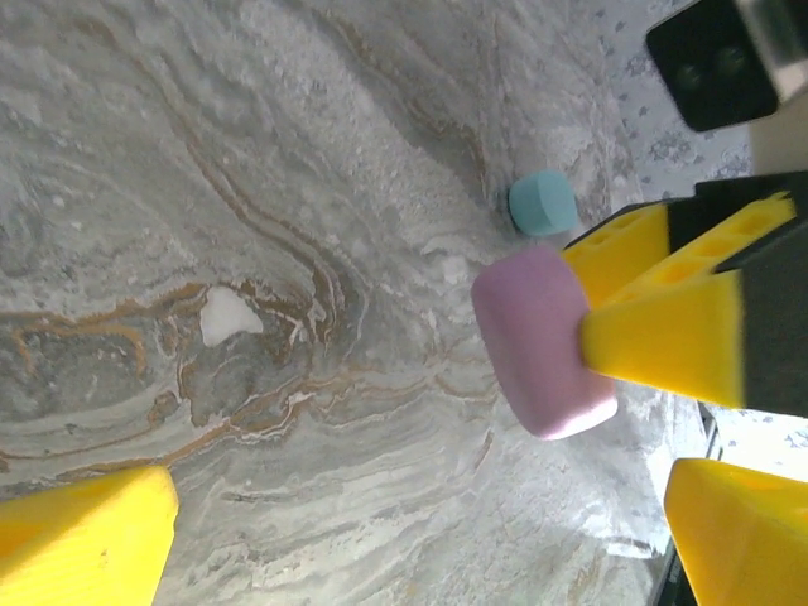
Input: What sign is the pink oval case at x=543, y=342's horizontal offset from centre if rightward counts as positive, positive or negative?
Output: Positive.
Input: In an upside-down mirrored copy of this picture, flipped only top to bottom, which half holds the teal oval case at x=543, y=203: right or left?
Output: Right.
